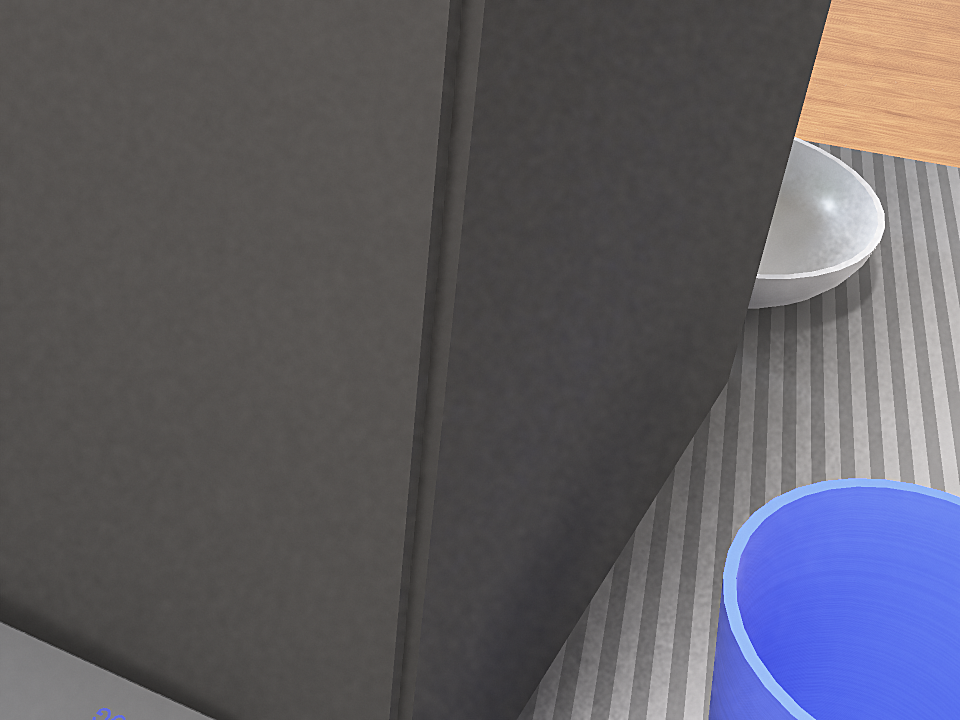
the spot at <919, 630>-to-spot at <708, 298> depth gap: 0.073 metres
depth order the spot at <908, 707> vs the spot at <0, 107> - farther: the spot at <908, 707>
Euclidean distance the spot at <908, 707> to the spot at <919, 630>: 0.025 metres
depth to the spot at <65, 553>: 0.309 metres
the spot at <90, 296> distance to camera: 0.254 metres
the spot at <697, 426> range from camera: 0.495 metres
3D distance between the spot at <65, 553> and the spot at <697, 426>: 0.259 metres
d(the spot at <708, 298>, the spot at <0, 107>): 0.243 metres
